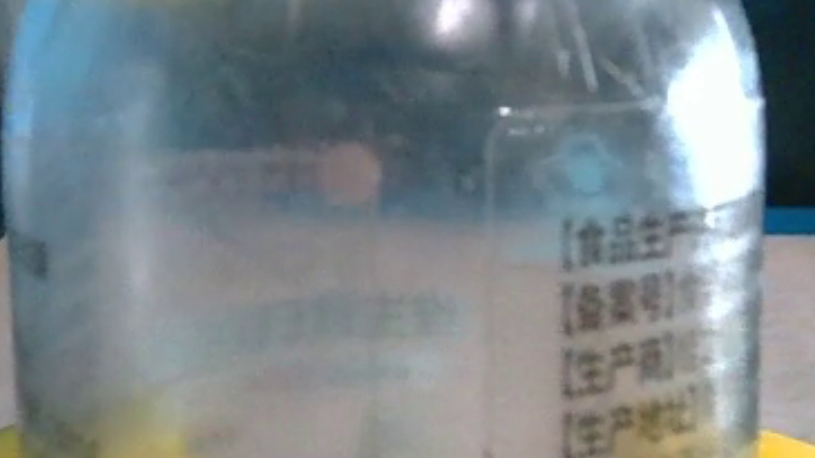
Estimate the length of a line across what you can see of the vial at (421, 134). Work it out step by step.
Physical span ≈ 5.0 cm
Edge pixels: (5, 134), (762, 134)
Apparent span = 762 - 5 = 757 px
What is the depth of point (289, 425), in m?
0.047
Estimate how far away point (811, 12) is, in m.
0.622
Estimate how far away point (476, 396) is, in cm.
4.7
